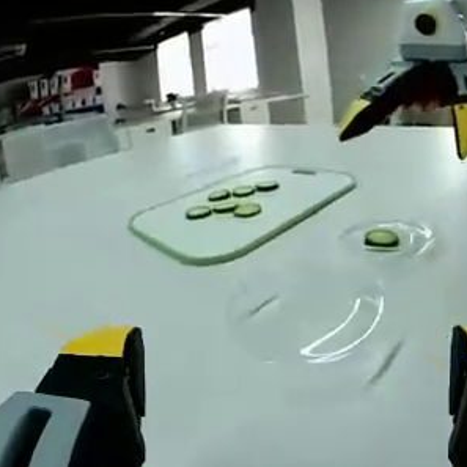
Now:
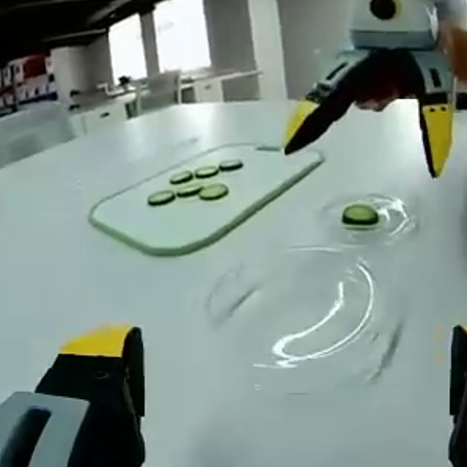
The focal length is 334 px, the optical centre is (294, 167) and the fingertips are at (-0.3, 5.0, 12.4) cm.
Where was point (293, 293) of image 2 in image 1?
[308, 305]
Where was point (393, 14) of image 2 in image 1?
[434, 31]
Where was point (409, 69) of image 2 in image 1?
[447, 80]
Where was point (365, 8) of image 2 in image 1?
[411, 25]
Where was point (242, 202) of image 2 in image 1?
[274, 220]
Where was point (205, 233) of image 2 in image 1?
[236, 246]
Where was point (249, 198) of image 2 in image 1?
[281, 217]
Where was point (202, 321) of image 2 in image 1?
[221, 327]
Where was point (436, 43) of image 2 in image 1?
out of view
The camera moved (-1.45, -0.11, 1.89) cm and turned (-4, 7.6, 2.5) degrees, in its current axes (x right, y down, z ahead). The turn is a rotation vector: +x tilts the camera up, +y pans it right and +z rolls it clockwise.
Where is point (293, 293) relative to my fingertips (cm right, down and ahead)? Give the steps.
Same point in image 1: (308, 305)
Lens distortion: too large to triangulate
Depth by eye ≈ 20.4 cm
Right of the camera ≈ -0.1 cm
Down from the camera ≈ 8.1 cm
From the fingertips = (right, down, depth) − fingertips = (-0.1, 8.1, 20.4) − (-0.3, 5.0, 12.4) = (0.2, 3.1, 8.0) cm
If I closed now, would that point be between the fingertips? no
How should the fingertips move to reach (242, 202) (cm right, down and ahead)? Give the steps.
Same point in image 1: (274, 220)
Lens distortion: small
Without the rotation = (274, 220) rotated by (4, -7.6, -2.5) degrees = (231, 199)
Disparity in x = 231 − 242 = -11 px
Pixels from centre = 231 − 294 = -63 px
Depth = (focal length × move right − pixels from centre × move ahead) / disparity = (334 × (-1.45) − (-63) × 1.89) / (-11) = (-484.3 − (-119.07)) / (-11) = -365.23 / (-11) = 33.2 cm
Right of the camera = (x − centre x) × depth / focal length = (242 − 294) × 33.2 / 334 = -5.2 cm
Down from the camera = (y − centre y) × depth / focal length = (202 − 167) × 33.2 / 334 = 3.5 cm
From the fingertips = (right, down, depth) − fingertips = (-5.2, 3.5, 33.2) − (-0.3, 5.0, 12.4) = (-4.9, -1.5, 20.8) cm
If I closed now, would that point be between the fingertips? no
